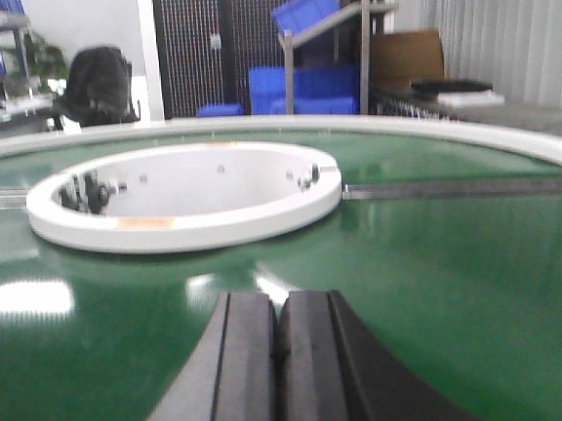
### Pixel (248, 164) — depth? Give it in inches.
Approx. 48.7 in.

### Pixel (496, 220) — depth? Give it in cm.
Approx. 74.9 cm.

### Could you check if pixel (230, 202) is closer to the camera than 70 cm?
Nope.

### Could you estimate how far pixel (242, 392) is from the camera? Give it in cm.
Approx. 8.8 cm.

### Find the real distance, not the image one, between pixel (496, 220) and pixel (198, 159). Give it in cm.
Approx. 75.0 cm.

